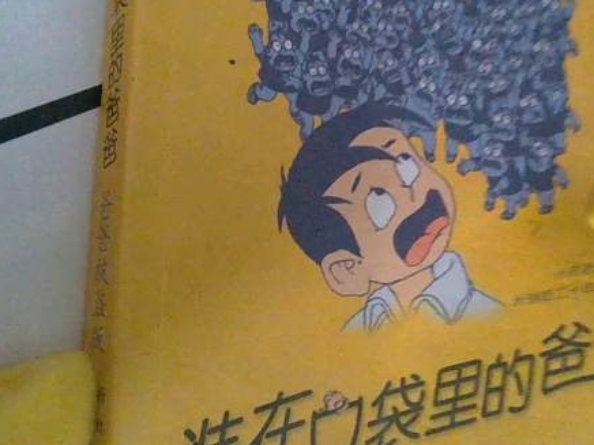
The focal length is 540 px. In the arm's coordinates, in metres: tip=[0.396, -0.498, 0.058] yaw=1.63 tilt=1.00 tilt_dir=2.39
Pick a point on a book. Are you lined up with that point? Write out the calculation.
Book: pixel (382, 66)
Going straight down, the gripper lands at: (270, 364)
Error right in the picture ≈ 0.023 m
Error up in the picture ≈ 0.068 m
Picture right, in the arm's axes = (cos(yaw), sin(yaw)) = (cos(1.63), sin(1.63)) = (-0.059, 0.998)
Picture up, in the arm's axes = (-sin(yaw), cos(yaw)) = (-0.998, -0.059)
Move = error right × picture right + error up × picture up = 0.023 × (-0.059, 0.998) + 0.068 × (-0.998, -0.059) = (-0.069, 0.019) m
Target = tip + move = (0.396, -0.498) + (-0.069, 0.019) = (0.327, -0.479) m
Length of the move = √((-0.069)² + 0.019²) = 0.072 m
Lined up (within 0.02 m)? 0.072 ≥ 0.02, so no
